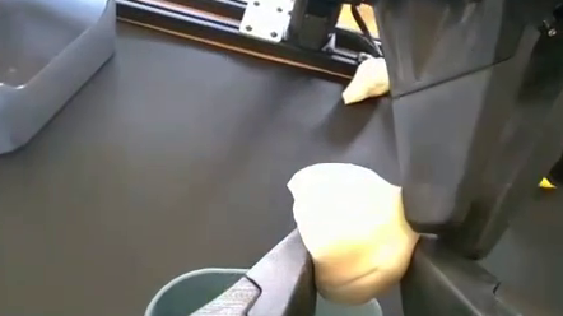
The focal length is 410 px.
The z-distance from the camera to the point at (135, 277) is 316 millimetres.
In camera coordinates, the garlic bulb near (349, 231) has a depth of 94 millimetres.
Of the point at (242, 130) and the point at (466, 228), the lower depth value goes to the point at (466, 228).
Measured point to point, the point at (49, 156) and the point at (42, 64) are 107 millimetres apart.
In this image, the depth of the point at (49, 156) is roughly 361 millimetres.
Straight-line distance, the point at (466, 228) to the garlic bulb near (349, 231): 27 millimetres.
